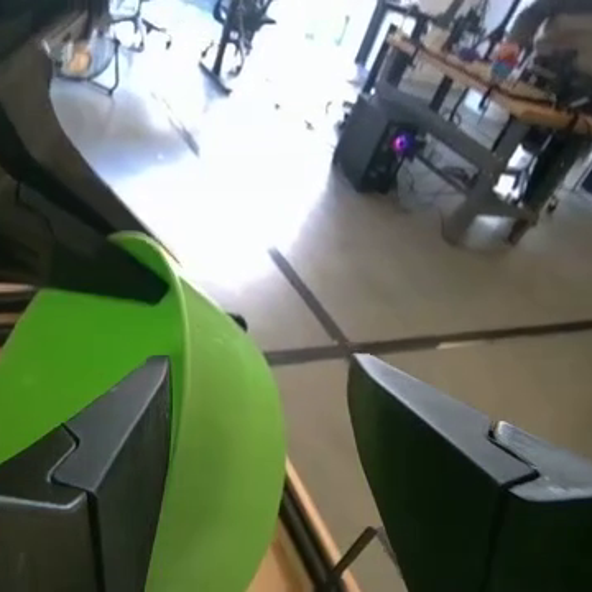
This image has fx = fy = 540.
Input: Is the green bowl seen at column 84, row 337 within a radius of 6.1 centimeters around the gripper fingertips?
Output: No
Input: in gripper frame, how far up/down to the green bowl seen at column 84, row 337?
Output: 2.2 centimeters down
